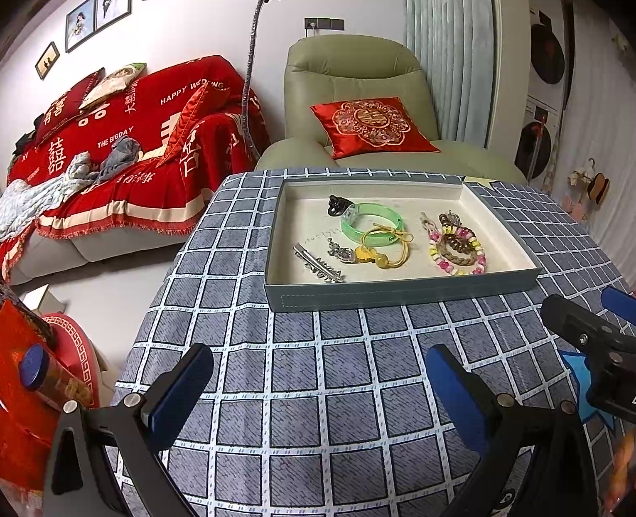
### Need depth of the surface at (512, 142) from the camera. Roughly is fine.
100 centimetres, roughly.

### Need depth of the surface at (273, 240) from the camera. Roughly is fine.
25 centimetres, roughly.

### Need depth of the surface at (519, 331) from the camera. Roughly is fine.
18 centimetres, roughly.

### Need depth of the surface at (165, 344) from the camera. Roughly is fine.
19 centimetres, roughly.

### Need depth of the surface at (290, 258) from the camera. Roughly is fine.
27 centimetres, roughly.

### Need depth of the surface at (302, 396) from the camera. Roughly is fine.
16 centimetres, roughly.

